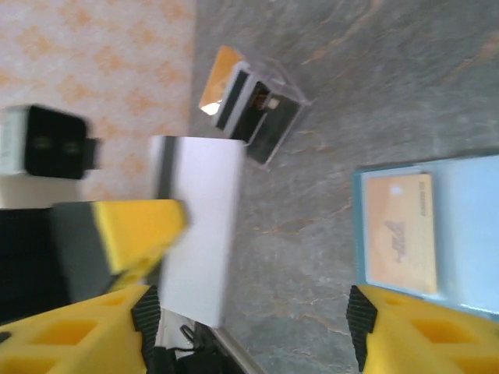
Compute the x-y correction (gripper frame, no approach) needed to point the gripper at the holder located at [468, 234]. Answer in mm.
139 right; 42 down
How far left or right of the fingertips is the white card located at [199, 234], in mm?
26 left
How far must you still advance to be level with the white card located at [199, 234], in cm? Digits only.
5.1
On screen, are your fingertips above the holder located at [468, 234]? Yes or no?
no
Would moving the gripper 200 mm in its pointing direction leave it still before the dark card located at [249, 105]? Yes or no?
yes
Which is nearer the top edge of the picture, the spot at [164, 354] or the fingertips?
the fingertips
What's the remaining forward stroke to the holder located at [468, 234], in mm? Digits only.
93
